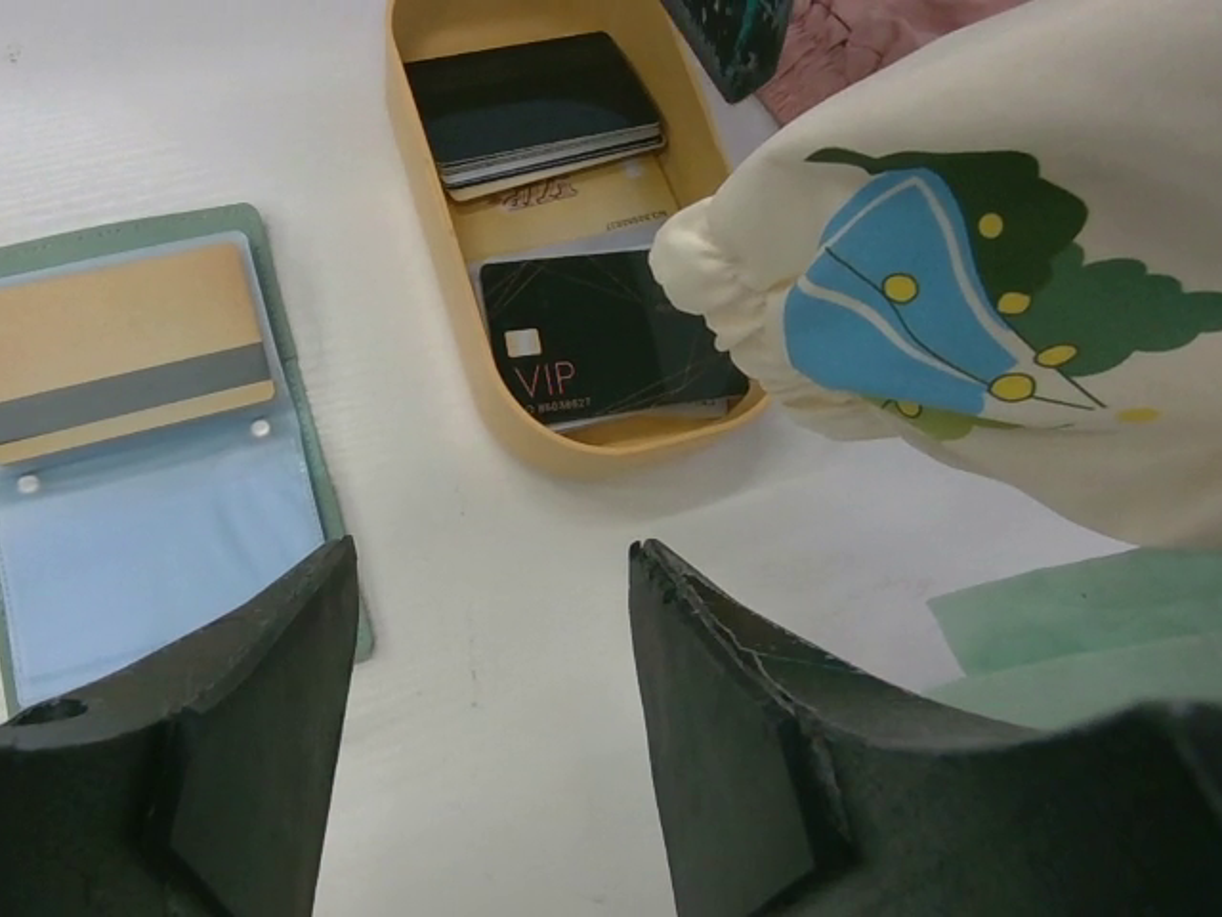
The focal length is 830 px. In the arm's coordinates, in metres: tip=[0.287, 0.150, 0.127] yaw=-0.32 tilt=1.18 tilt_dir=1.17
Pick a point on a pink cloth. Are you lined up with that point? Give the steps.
Pink cloth: pixel (850, 37)
Where the gripper would land if lowered straight down: (430, 619)
Gap right in the image ≈ 0.152 m
Gap up in the image ≈ 0.217 m
Image right, in the arm's axes = (cos(yaw), sin(yaw)) = (cos(-0.32), sin(-0.32)) = (0.949, -0.315)
Image up, in the arm's axes = (-sin(yaw), cos(yaw)) = (0.315, 0.949)
Move = gap right × image right + gap up × image up = 0.152 × (0.949, -0.315) + 0.217 × (0.315, 0.949) = (0.213, 0.158) m
Goal = tip + move = (0.287, 0.150) + (0.213, 0.158) = (0.500, 0.308) m
Length of the move = √(0.213² + 0.158²) = 0.265 m
Lined up (within 0.02 m)? 0.265 ≥ 0.02, so no
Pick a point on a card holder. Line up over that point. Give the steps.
Card holder: pixel (157, 505)
Where the gripper would land if lowered straight down: (430, 619)
Gap right in the image ≈ -0.085 m
Gap up in the image ≈ 0.032 m
Image right, in the arm's axes = (cos(yaw), sin(yaw)) = (cos(-0.32), sin(-0.32)) = (0.949, -0.315)
Image up, in the arm's axes = (-sin(yaw), cos(yaw)) = (0.315, 0.949)
Move = gap right × image right + gap up × image up = -0.085 × (0.949, -0.315) + 0.032 × (0.315, 0.949) = (-0.071, 0.057) m
Goal = tip + move = (0.287, 0.150) + (-0.071, 0.057) = (0.216, 0.207) m
Length of the move = √((-0.071)² + 0.057²) = 0.091 m
Lined up before the move (within 0.02 m)? 0.091 ≥ 0.02, so no
